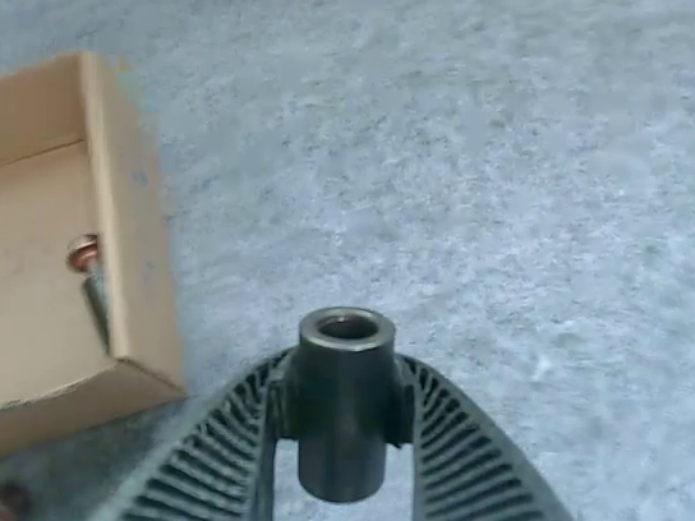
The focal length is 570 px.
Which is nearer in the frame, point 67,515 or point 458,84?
point 67,515

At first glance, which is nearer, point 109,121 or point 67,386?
point 67,386

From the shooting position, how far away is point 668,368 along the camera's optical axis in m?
0.208

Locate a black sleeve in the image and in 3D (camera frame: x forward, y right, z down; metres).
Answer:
(340,453), at (0.112, -0.001, 0.037)

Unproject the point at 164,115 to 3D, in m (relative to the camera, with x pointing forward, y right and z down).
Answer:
(0.309, -0.096, -0.076)

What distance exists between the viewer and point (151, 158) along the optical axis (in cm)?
28.6

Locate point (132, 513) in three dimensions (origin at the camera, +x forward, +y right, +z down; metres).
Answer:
(0.080, -0.029, 0.034)

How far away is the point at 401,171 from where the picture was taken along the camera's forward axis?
0.877 feet

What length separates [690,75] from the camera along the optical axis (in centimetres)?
26.3

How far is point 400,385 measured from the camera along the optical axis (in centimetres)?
11.4

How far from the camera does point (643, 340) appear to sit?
0.214 metres

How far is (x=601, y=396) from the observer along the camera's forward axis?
20.8cm

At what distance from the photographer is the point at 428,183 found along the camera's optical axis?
0.262 m

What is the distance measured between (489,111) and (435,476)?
0.220 meters

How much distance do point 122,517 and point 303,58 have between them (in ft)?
0.897

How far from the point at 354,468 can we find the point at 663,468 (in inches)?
5.45

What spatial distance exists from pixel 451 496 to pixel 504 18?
0.278 meters

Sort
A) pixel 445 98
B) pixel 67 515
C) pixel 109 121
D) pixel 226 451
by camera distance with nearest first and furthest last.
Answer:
pixel 226 451 < pixel 67 515 < pixel 109 121 < pixel 445 98
